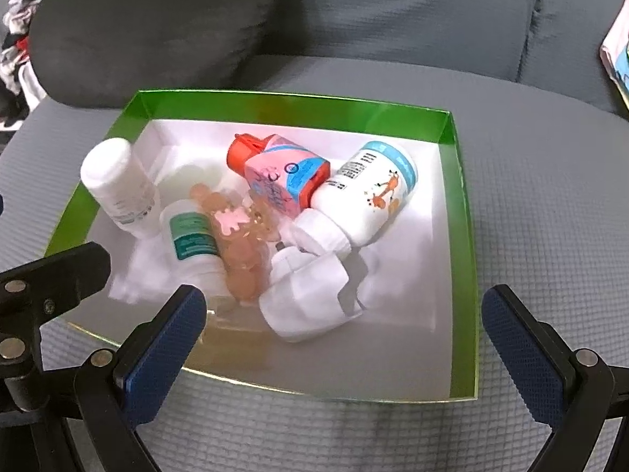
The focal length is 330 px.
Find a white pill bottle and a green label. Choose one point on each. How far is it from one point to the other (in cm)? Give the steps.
White pill bottle: pixel (370, 188), depth ≈ 22.0 cm
Green label: pixel (191, 229), depth ≈ 20.9 cm
Gap across the image ≈ 12.5 cm
Depth gap = 22.0 - 20.9 = 1.1 cm
Straight-line distance = sqrt(gap across the image^2 + depth gap^2) = sqrt(12.5^2 + 1.1^2) = 12.5 cm
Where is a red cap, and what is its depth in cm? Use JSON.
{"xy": [245, 147], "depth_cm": 24.6}
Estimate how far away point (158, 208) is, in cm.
22.9
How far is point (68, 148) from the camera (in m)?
0.289
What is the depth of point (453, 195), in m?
0.216
